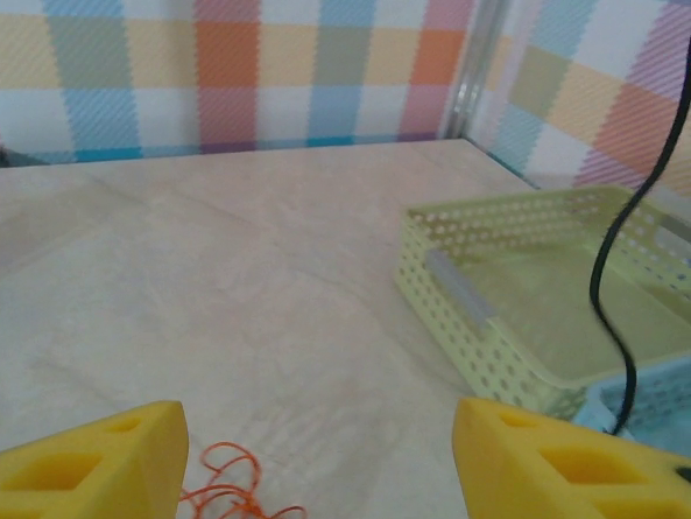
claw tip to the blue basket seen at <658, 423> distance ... 37 cm
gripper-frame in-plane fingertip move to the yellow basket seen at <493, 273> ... Right 19 cm / down 16 cm
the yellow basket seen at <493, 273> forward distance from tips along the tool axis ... 36 cm
